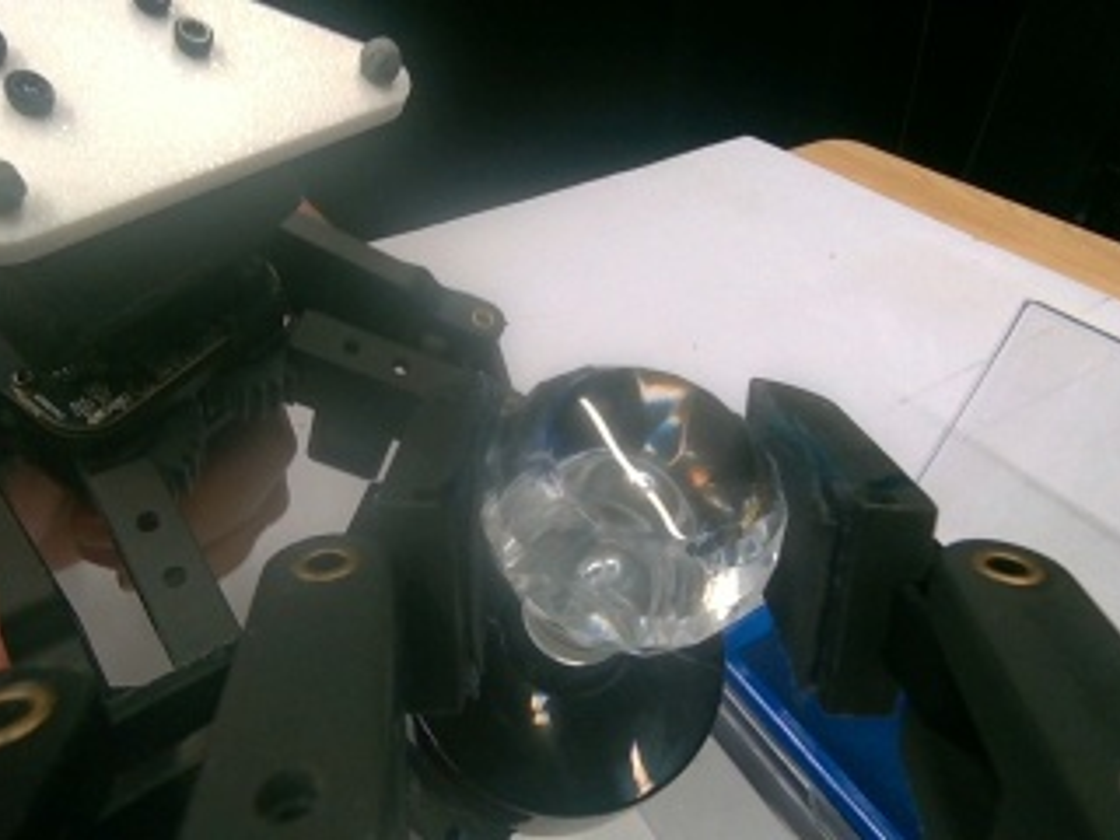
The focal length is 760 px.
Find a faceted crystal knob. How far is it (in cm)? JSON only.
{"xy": [635, 509], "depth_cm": 8.9}
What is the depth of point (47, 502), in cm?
12.7
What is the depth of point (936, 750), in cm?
6.9
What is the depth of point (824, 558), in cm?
8.0
